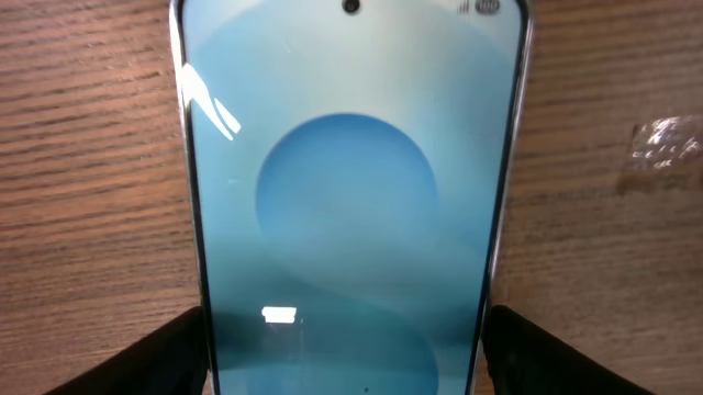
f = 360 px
The phone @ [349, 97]: does the gripper go up or down in its camera picture to point straight at it?
(a) down (b) up
Answer: b
